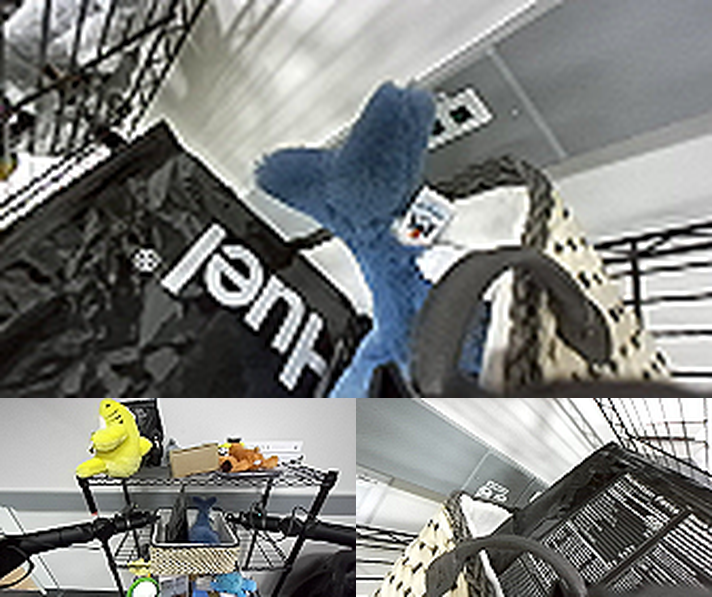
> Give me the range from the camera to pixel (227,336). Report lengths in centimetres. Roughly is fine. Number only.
28
